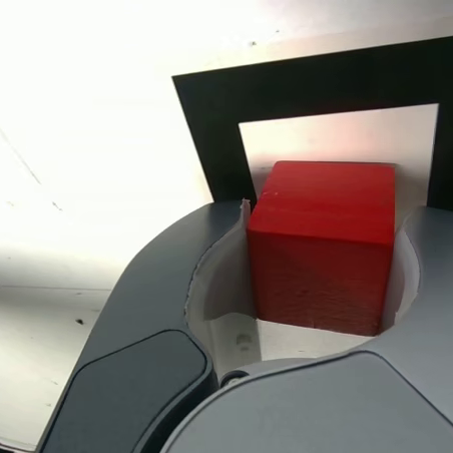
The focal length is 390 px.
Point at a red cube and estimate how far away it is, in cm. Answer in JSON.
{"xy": [326, 241], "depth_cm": 10.4}
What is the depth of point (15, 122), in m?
0.149
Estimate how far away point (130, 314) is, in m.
0.081
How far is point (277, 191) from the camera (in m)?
0.121
